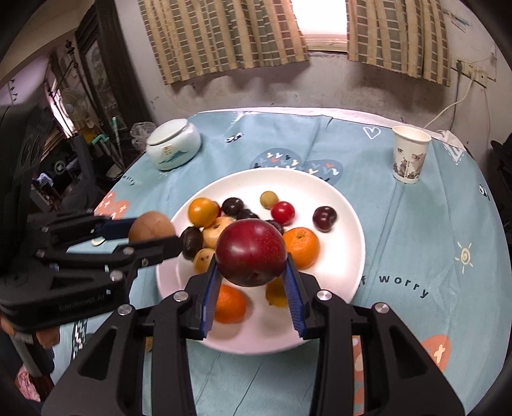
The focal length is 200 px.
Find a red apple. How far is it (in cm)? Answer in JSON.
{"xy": [251, 254], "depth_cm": 9.5}
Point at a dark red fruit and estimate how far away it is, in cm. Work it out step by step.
Location: (283, 211)
Edges: (273, 206), (293, 219)
Apparent size = √((293 − 273)² + (219 − 206)²) = 24 px
True size ≈ 3.0 cm
Distance from the camera = focal length × true size / apparent size = 200 × 3.0 / 24 = 25.0 cm
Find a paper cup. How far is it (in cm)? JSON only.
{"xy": [411, 142], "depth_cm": 20.8}
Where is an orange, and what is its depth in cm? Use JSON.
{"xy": [303, 243], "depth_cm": 19.4}
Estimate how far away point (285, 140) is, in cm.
39.3
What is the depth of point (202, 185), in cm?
35.4
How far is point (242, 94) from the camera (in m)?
0.977
